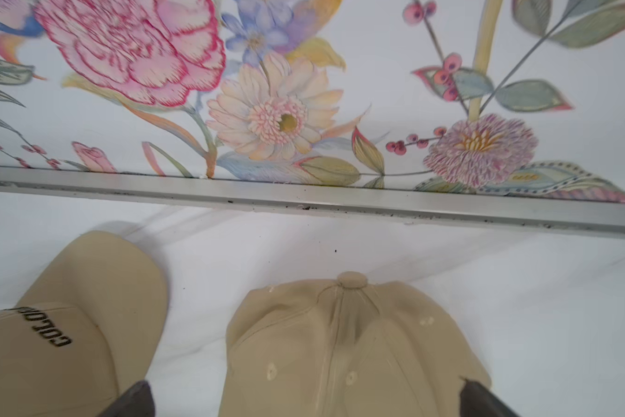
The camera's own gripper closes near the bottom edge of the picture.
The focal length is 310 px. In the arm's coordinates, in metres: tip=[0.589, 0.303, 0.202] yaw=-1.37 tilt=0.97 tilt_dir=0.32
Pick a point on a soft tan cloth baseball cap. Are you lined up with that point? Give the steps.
Soft tan cloth baseball cap: pixel (350, 359)
Where the gripper would land if lowered vertically: (332, 405)
Gap right in the picture ~ 0.011 m
Gap up in the picture ~ 0.020 m
Picture right, in the arm's axes = (cos(yaw), sin(yaw)) = (cos(-1.37), sin(-1.37)) = (0.199, -0.980)
Picture up, in the arm's axes = (-sin(yaw), cos(yaw)) = (0.980, 0.199)
Move = gap right * picture right + gap up * picture up = 0.011 * (0.199, -0.980) + 0.020 * (0.980, 0.199) = (0.022, -0.007) m
Target = tip + move = (0.589, 0.303) + (0.022, -0.007) = (0.611, 0.296) m
Length of the move = sqrt(0.022**2 + (-0.007)**2) = 0.023 m
Lined up (within 0.02 m)? 0.023 >= 0.02, so no
